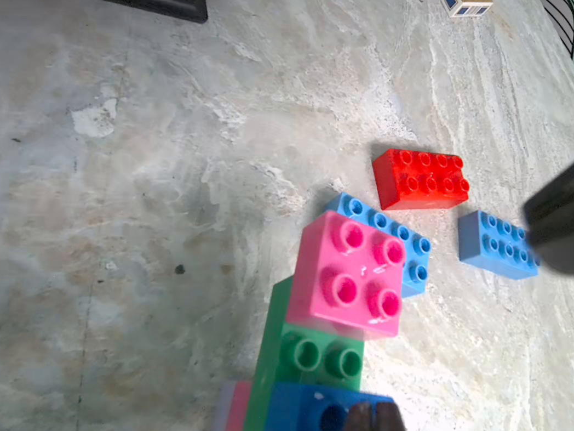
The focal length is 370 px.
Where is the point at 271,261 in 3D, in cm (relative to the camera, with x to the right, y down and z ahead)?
(-0.6, 2.1, 18.7)

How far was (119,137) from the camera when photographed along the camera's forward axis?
18.1 cm

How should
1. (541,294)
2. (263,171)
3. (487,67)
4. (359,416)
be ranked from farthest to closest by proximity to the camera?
(487,67)
(541,294)
(263,171)
(359,416)

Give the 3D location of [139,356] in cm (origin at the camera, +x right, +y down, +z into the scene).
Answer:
(-5.4, 5.0, 15.9)

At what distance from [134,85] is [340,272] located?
13.9 centimetres

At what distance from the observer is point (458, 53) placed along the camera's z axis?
307 millimetres

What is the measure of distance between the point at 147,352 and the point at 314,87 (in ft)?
0.521

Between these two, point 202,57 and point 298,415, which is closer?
point 298,415

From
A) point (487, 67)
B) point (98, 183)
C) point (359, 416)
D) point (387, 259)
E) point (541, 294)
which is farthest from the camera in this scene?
point (487, 67)

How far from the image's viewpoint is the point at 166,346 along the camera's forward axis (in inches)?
6.40

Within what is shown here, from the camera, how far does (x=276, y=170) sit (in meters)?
0.204

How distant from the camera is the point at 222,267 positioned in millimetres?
179

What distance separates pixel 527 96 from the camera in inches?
13.19

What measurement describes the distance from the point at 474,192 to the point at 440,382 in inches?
5.27

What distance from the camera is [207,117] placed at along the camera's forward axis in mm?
199

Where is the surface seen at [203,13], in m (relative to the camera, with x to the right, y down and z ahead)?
(-0.042, -0.101, 0.211)

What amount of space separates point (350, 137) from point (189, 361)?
0.144 m

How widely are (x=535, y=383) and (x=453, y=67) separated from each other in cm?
24.5

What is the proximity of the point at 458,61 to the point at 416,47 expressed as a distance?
50 mm

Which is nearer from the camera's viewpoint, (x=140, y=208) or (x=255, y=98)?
(x=140, y=208)

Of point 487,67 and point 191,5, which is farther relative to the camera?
point 487,67

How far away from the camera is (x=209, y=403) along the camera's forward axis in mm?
161

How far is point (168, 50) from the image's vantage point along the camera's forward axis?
7.96 inches
